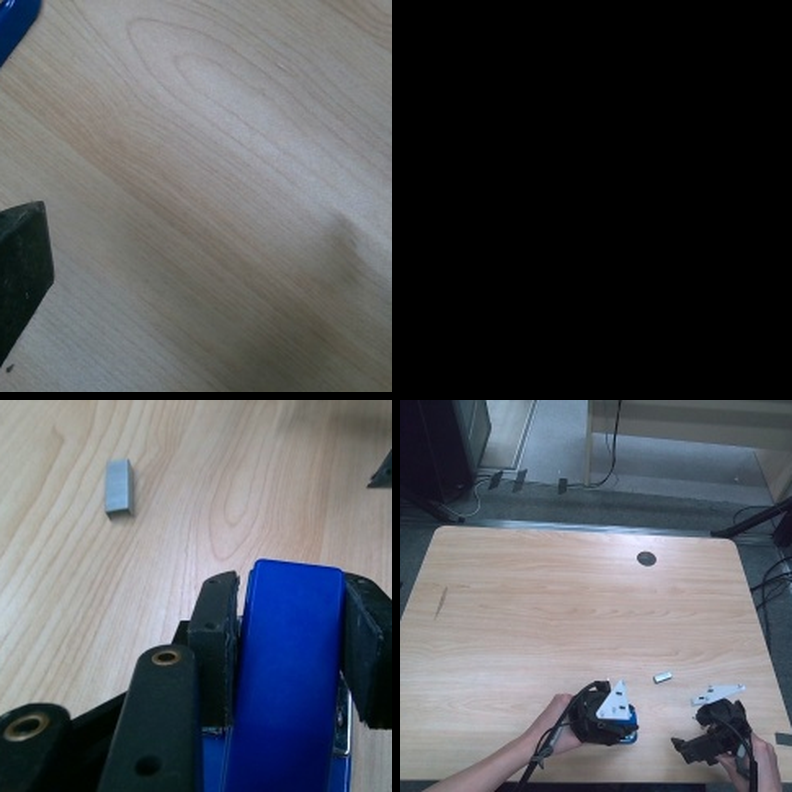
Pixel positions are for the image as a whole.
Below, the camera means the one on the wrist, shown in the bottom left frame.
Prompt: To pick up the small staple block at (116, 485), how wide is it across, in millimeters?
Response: 14 mm

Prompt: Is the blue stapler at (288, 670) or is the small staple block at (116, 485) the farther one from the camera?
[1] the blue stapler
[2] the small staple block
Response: 2

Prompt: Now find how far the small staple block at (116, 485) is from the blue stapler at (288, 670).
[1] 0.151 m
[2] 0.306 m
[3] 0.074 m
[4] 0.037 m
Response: 1

